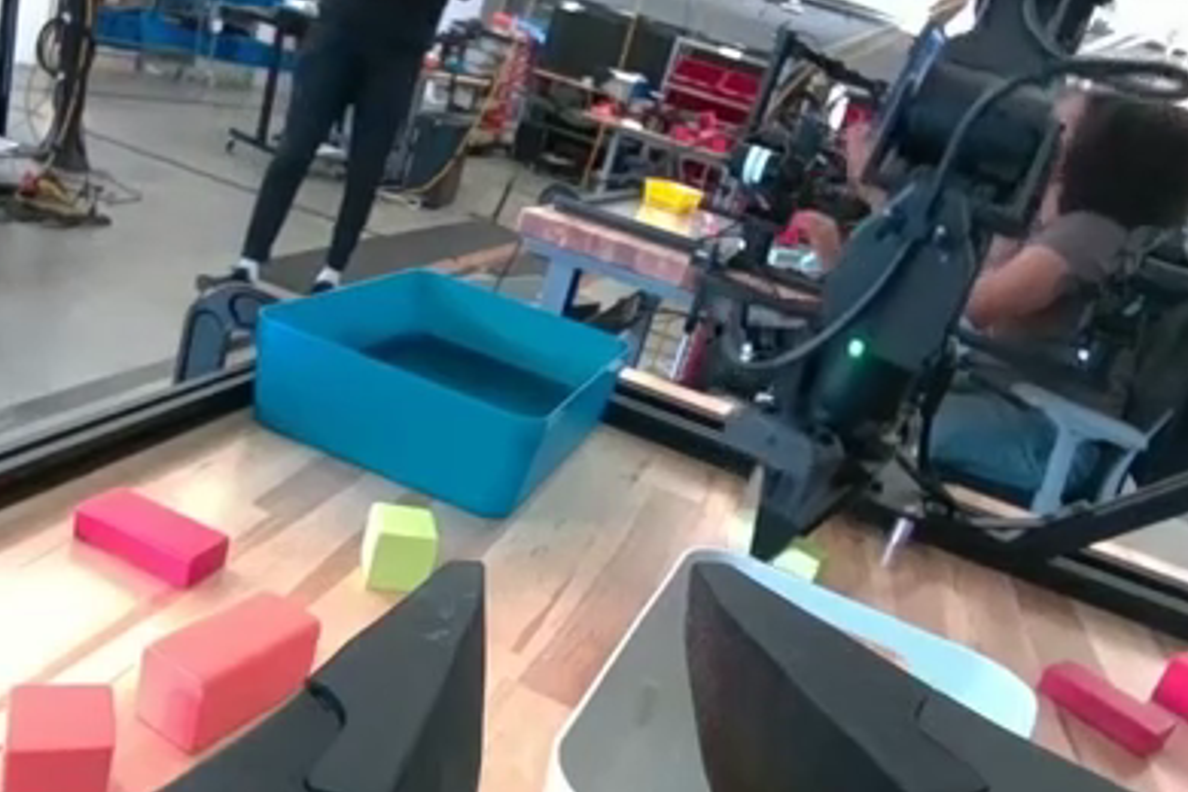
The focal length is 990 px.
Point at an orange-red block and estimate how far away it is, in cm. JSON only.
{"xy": [223, 665], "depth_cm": 33.9}
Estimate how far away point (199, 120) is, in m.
5.352
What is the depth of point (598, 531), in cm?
59.1
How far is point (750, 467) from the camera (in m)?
0.757
